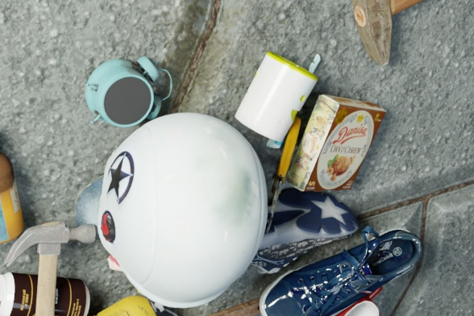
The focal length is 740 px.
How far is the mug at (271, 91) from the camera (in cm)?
107.3
